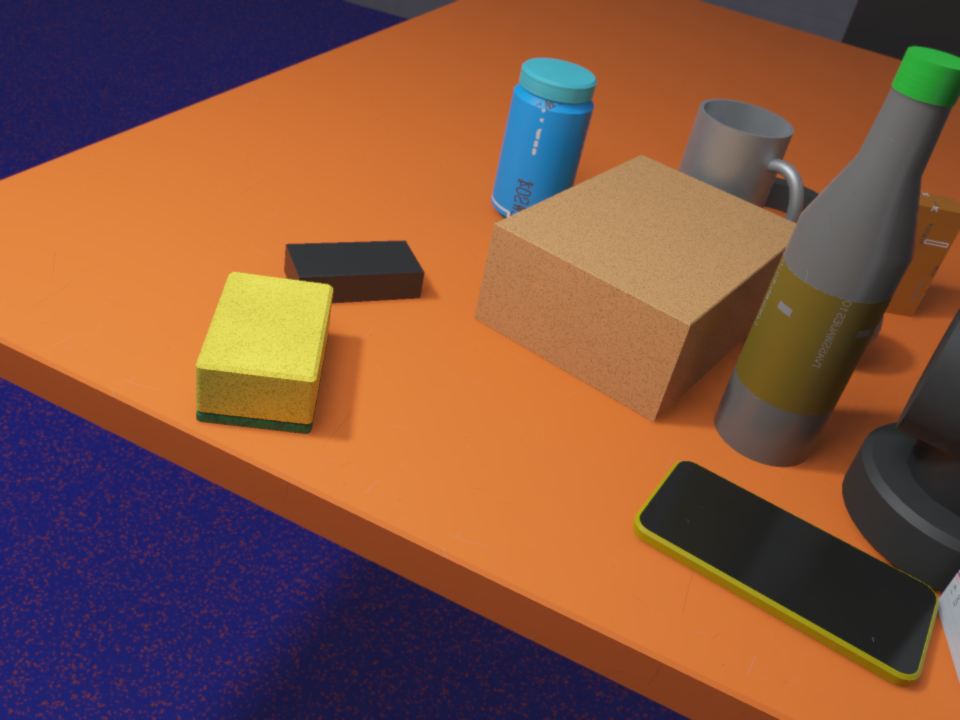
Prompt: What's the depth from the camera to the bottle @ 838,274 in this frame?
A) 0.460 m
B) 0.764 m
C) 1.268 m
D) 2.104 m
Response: A) 0.460 m

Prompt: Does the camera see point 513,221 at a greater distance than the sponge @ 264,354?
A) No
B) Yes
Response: B) Yes

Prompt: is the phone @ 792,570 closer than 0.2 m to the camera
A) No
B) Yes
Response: A) No

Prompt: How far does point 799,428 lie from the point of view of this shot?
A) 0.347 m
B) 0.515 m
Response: B) 0.515 m

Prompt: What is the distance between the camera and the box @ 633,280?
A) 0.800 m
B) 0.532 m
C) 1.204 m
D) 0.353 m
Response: B) 0.532 m

